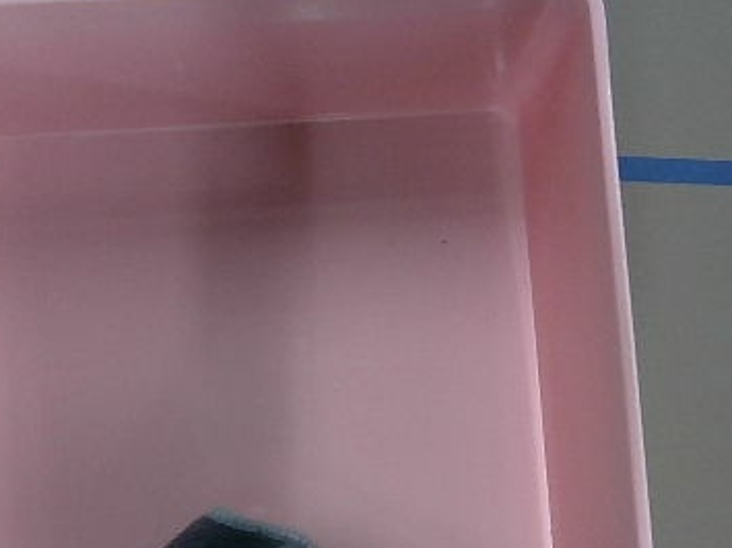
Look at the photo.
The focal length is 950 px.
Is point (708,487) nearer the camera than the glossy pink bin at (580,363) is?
no
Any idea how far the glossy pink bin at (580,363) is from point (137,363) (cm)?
about 16.8 cm
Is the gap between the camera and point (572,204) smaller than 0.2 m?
no
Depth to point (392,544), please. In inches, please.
about 14.1 in
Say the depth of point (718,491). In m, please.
about 0.360 m
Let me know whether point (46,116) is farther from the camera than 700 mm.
no
